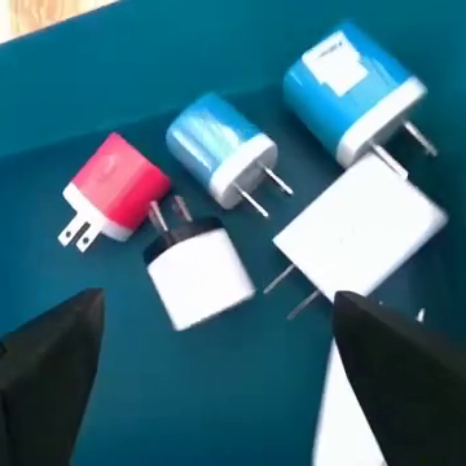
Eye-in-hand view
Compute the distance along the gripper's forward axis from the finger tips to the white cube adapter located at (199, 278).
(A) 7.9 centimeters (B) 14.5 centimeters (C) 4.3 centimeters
(C) 4.3 centimeters
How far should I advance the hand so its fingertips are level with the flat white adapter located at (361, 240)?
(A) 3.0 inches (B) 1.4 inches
(B) 1.4 inches
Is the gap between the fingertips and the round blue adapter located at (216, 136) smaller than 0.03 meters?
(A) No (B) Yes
(A) No
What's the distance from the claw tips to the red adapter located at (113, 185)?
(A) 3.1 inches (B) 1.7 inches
(A) 3.1 inches
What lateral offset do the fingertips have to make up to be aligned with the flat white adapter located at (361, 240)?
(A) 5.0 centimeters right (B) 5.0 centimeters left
(A) 5.0 centimeters right
